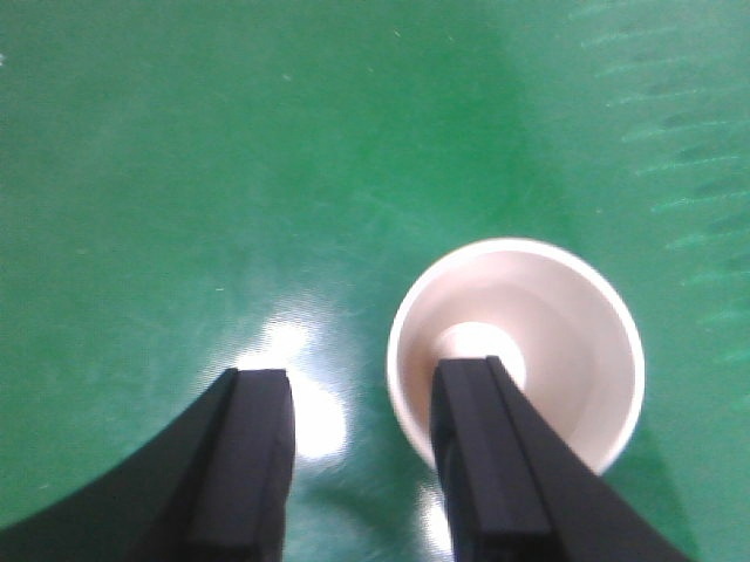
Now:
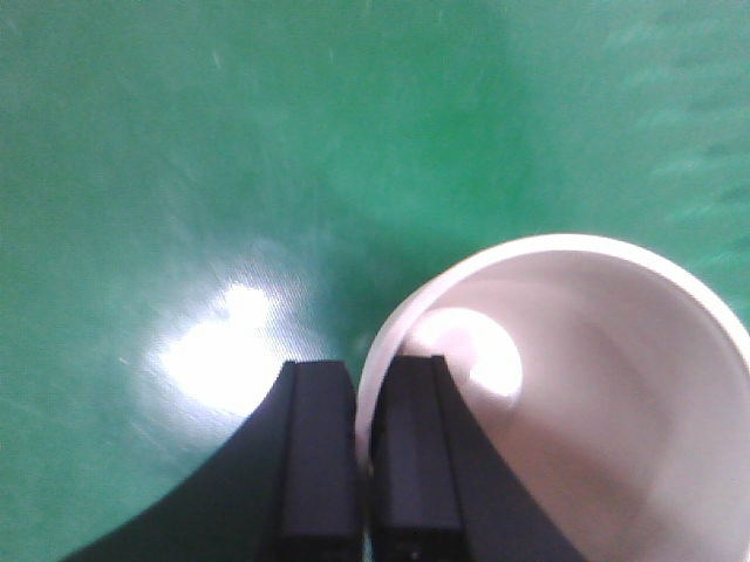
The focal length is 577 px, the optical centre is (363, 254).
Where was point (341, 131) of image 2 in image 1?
[379, 125]
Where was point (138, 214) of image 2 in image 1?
[234, 191]
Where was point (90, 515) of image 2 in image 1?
hidden
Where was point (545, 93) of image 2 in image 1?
[535, 88]
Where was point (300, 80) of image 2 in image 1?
[348, 90]
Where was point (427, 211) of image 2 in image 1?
[446, 180]
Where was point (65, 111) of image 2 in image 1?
[181, 122]
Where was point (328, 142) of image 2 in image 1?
[370, 133]
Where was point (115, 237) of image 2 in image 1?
[218, 208]
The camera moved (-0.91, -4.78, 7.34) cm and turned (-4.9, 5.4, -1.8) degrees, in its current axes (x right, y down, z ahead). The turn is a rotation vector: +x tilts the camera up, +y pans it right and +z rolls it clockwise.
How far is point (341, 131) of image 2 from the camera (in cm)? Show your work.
Same point in image 1: (379, 125)
Lens distortion: small
Corrected for the turn = (379, 125) rotated by (4.9, -5.4, 1.8) degrees = (329, 72)
Shift in y = 72 - 131 = -59 px
Pixels from centre = 72 - 254 = -182 px
Depth = (focal length · move down - pixels from centre · move ahead) / shift = (577 · (-4.78) - (-182) · 7.34) / (-59) = (-2758.06 - (-1335.88)) / (-59) = -1422.18 / (-59) = 24.1 cm
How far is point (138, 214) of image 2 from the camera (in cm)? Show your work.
Same point in image 1: (234, 191)
Lens distortion: small
Corrected for the turn = (234, 191) rotated by (4.9, -5.4, 1.8) degrees = (176, 133)
Shift in y = 133 - 214 = -81 px
Pixels from centre = 133 - 254 = -121 px
Depth = (focal length · move down - pixels from centre · move ahead) / shift = (577 · (-4.78) - (-121) · 7.34) / (-81) = (-2758.06 - (-888.14)) / (-81) = -1869.92 / (-81) = 23.1 cm
